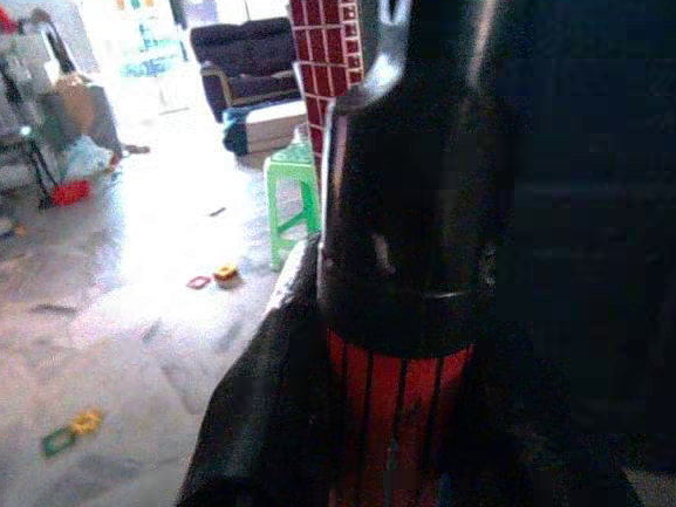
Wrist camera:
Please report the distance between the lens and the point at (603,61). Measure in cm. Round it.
61
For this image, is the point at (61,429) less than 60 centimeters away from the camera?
No.
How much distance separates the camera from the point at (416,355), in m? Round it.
0.06
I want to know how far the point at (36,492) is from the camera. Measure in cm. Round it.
104
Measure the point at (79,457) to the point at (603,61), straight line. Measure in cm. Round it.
129
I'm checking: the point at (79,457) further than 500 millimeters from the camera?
Yes.
